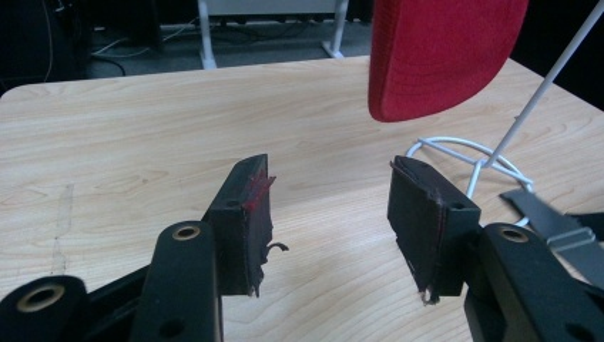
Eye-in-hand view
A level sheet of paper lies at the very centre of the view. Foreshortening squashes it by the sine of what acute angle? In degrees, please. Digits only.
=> 45
